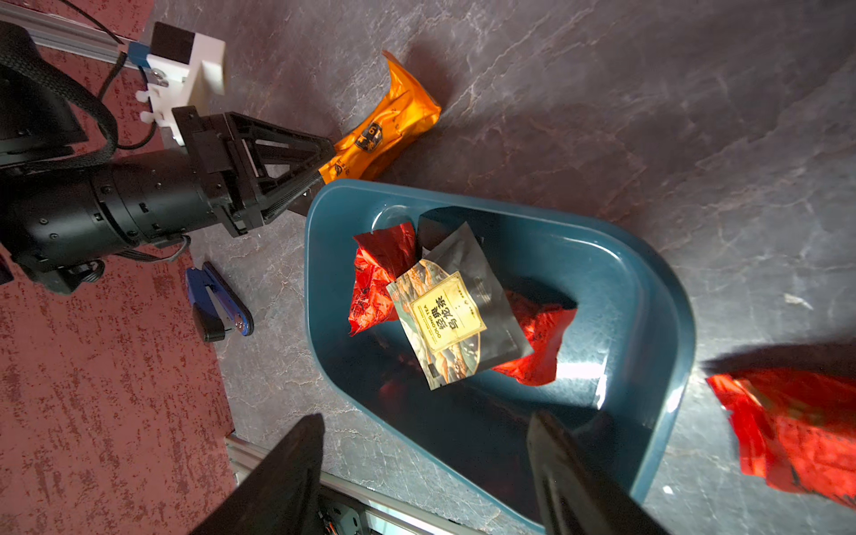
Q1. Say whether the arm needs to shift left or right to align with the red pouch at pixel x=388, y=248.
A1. left

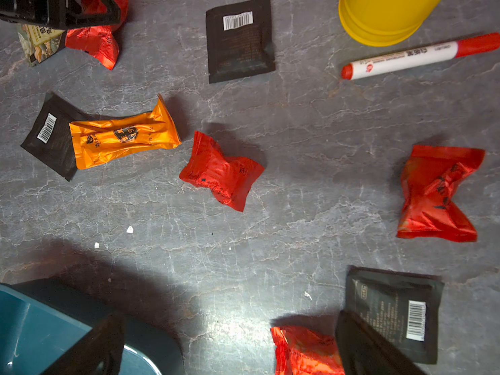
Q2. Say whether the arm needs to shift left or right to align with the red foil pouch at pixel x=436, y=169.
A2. right

